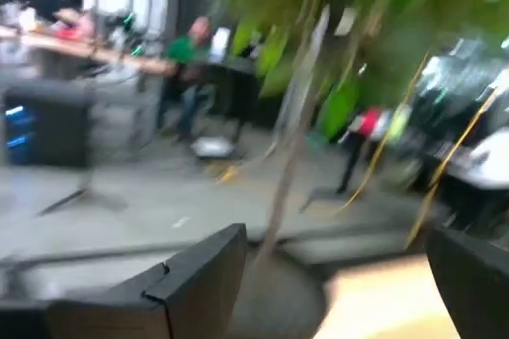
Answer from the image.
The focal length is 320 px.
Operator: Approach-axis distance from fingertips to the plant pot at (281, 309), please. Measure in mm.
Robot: 105 mm
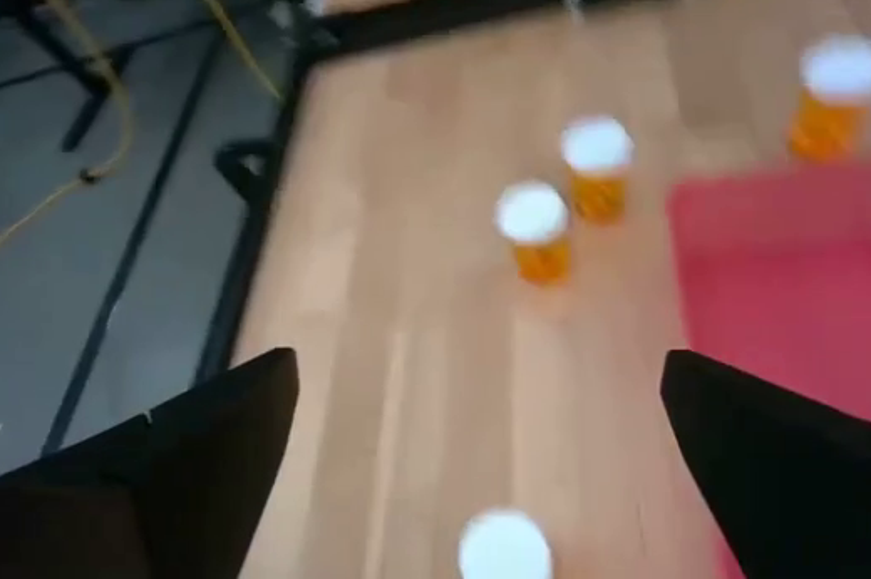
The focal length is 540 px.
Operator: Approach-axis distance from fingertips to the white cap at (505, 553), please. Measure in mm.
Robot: 107 mm
